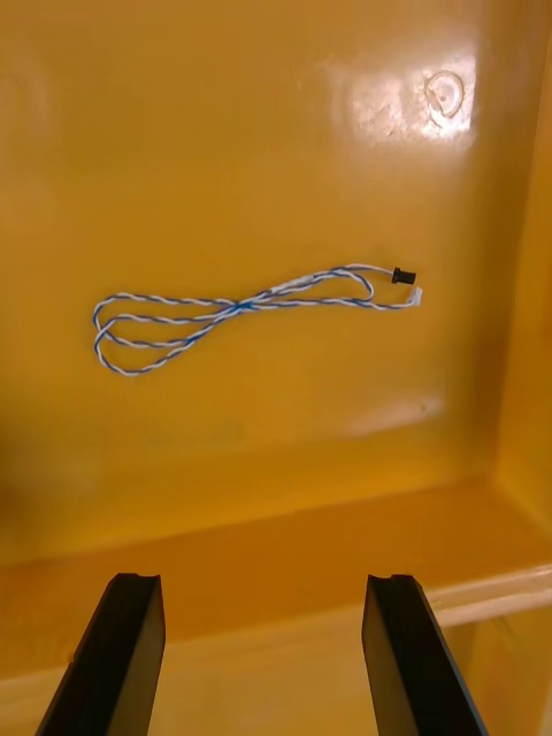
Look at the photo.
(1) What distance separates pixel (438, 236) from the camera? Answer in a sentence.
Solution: Pixel (438, 236) is at a depth of 22.0 centimeters.
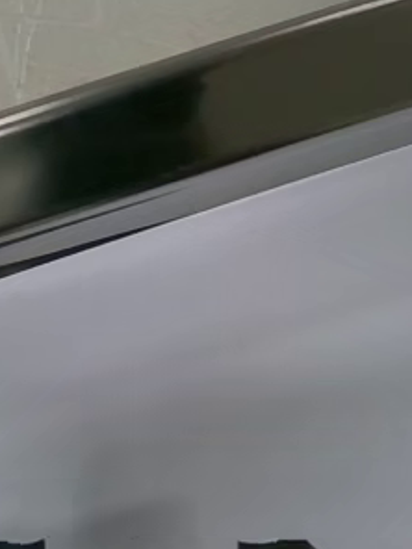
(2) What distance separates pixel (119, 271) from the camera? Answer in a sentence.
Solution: Pixel (119, 271) is at a depth of 10.8 centimeters.
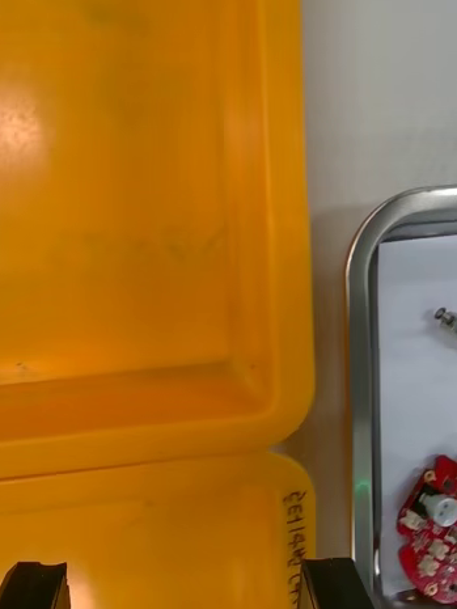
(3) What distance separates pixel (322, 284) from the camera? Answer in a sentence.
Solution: Pixel (322, 284) is at a depth of 27.2 centimeters.
